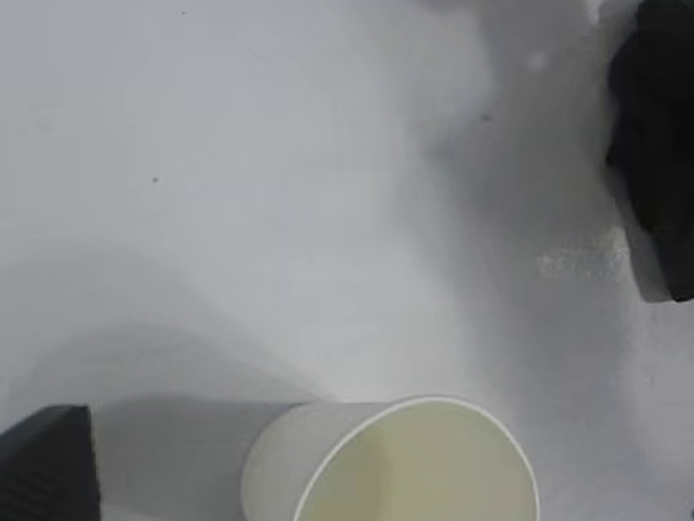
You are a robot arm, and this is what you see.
> I'm trying to tell which is farther from the camera, the surface at <282, 466> or the surface at <406, 282>.
surface at <406, 282>
> What is the distance between the camera and the surface at <189, 108> (millimeters)? A rough figure will do. Leave out the unit.
272
> how about the faint damp speckle @ <573, 262>, is it farther than 190 mm from the camera
Return a boolean.
true
> Range to the rag @ <693, 164> (millimeters)? A rough figure will do. Leave out the unit.
315
